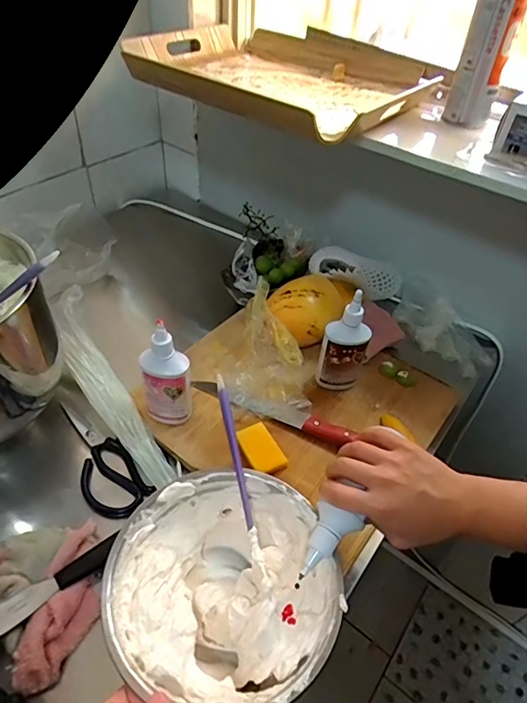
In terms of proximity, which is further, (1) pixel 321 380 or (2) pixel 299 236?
(2) pixel 299 236

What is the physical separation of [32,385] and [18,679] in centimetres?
28.6

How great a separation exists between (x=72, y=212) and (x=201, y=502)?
0.491 m

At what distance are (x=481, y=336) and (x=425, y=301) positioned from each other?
4.22 inches

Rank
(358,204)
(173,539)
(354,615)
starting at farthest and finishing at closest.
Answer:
(354,615) → (358,204) → (173,539)

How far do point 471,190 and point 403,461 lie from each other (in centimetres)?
36.7

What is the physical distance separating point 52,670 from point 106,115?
0.861 m

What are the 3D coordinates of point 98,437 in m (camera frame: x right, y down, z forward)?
(-0.211, 0.110, 0.584)

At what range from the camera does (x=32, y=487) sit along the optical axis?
2.112 ft

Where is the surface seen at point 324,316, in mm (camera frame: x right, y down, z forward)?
(87, -50, 650)

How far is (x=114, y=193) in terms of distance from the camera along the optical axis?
3.201 feet

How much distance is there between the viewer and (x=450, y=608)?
3.898 ft

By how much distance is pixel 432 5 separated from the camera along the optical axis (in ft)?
3.043

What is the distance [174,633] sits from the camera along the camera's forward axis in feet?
1.298

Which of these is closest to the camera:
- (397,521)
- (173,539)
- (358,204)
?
(397,521)

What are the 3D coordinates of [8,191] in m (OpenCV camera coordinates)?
(-0.450, -0.282, 0.805)

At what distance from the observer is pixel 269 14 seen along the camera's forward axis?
1.260 metres

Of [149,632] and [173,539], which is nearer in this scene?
[149,632]

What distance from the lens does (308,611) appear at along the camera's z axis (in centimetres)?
41.6

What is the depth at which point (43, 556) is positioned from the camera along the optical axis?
474 millimetres

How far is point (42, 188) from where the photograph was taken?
0.839 meters

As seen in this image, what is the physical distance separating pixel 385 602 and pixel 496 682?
29.2 centimetres

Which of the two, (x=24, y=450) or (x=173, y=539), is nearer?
(x=173, y=539)
